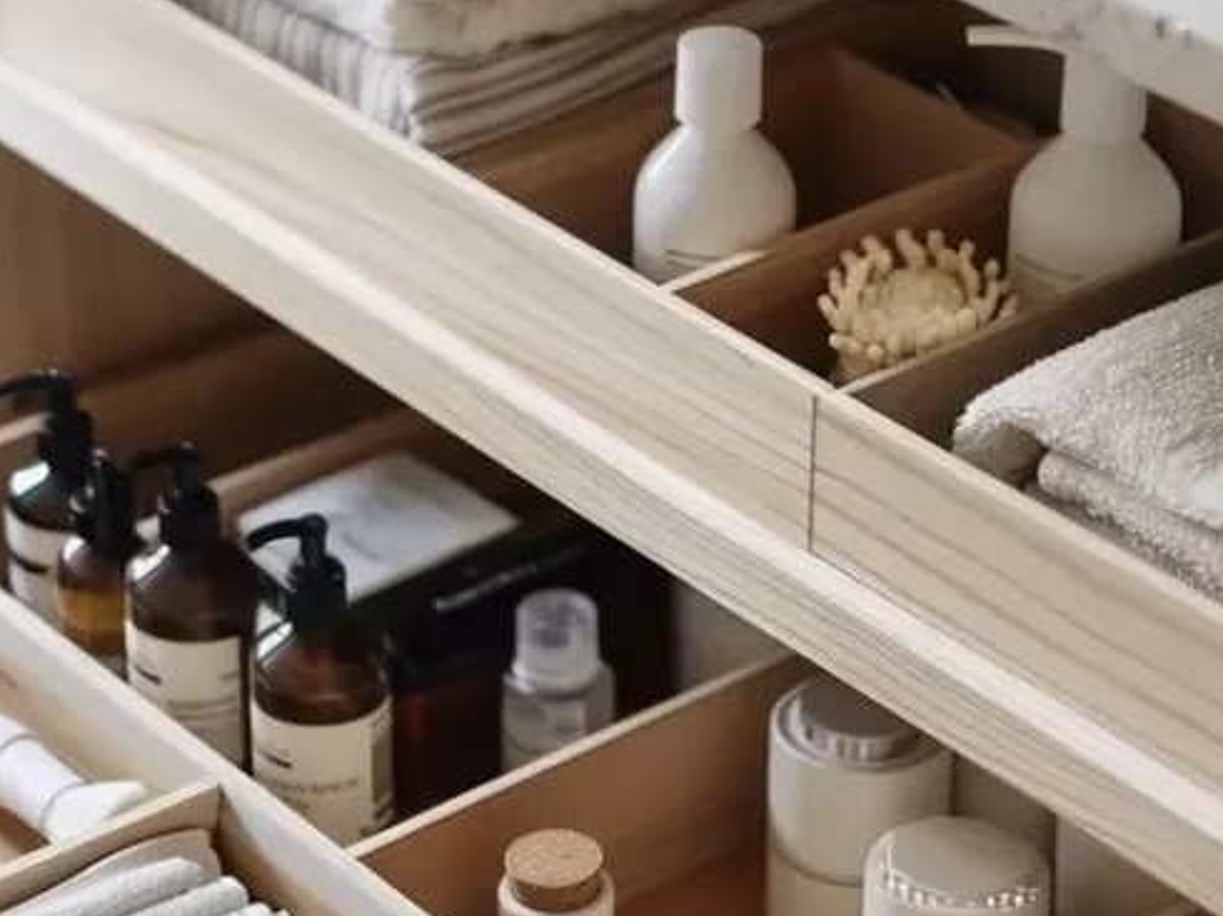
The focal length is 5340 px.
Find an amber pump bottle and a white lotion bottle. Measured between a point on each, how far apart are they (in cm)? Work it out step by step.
Amber pump bottle: pixel (320, 695), depth ~ 219.0 cm
White lotion bottle: pixel (1089, 183), depth ~ 204.8 cm
Difference across the image ~ 36.0 cm
Depth difference = 219.0 - 204.8 = 14.2 cm
Straight-line distance = sqrt(difference across the image**2 + depth difference**2) = sqrt(36.0**2 + 14.2**2) = 38.7 cm
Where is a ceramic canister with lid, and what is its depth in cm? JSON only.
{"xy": [837, 812], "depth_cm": 215.9}
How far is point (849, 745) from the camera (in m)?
2.158
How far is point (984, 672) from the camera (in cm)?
191.4
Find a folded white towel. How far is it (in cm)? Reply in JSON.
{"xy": [445, 86], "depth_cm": 215.2}
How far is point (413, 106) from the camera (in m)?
2.146
